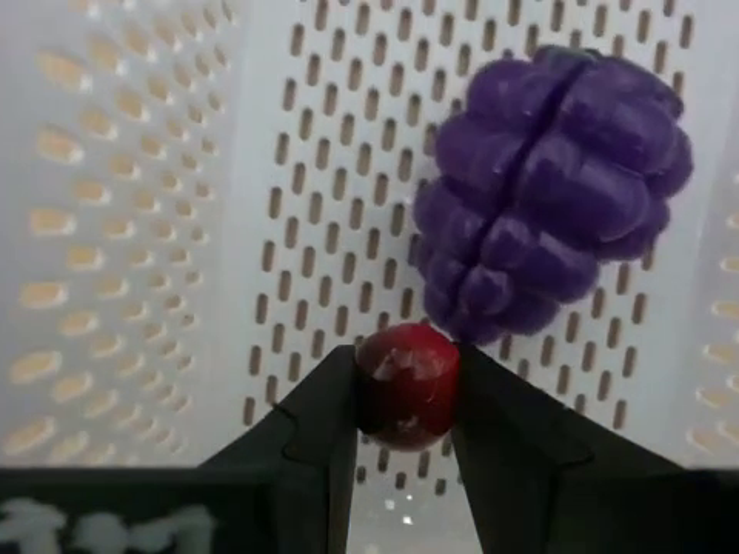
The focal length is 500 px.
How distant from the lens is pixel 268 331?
0.435 feet

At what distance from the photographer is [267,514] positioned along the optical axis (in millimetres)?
35

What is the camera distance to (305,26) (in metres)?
0.128

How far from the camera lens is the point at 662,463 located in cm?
5.9

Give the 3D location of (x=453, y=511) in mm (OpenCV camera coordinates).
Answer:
(22, 63, 134)

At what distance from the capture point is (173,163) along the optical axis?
0.106 m

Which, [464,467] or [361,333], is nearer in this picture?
[464,467]

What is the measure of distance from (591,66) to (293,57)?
0.237ft

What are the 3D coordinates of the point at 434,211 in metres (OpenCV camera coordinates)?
(0.014, -0.014, 0.108)

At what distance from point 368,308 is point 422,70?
6.4 cm

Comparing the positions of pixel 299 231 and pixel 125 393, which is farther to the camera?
pixel 299 231

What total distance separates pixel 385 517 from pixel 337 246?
0.074m

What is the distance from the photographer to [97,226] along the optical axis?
0.084m

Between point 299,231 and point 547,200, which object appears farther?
point 299,231

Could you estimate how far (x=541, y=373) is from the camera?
0.132 m

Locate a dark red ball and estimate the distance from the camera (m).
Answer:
(407, 383), 0.089 m

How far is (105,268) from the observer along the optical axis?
0.088 m
